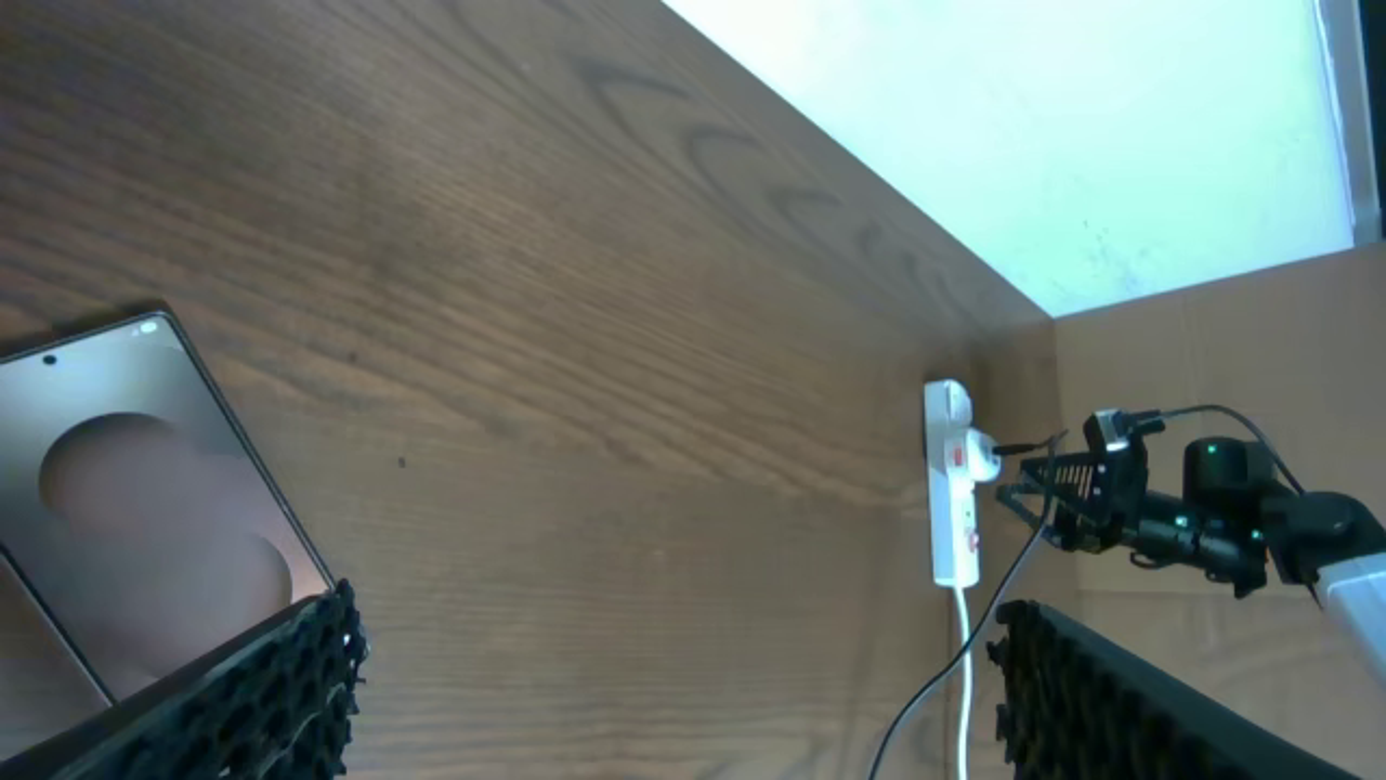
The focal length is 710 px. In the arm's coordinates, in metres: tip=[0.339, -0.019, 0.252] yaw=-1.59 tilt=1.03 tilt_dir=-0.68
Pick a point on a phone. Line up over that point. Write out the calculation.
Phone: at (157, 544)
Where the gripper would land: (210, 607)
Error right in the image ≈ -0.021 m
Error up in the image ≈ 0.022 m
Image right, in the arm's axes = (cos(yaw), sin(yaw)) = (cos(-1.59), sin(-1.59)) = (-0.019, -1.000)
Image up, in the arm's axes = (-sin(yaw), cos(yaw)) = (1.000, -0.019)
Move = error right × image right + error up × image up = -0.021 × (-0.019, -1.000) + 0.022 × (1.000, -0.019) = (0.022, 0.021) m
Target = tip + move = (0.339, -0.019) + (0.022, 0.021) = (0.361, 0.002) m
Distance to move = √(0.022² + 0.021²) = 0.030 m
Already lined up (within 0.02 m)? 0.030 ≥ 0.02, so no
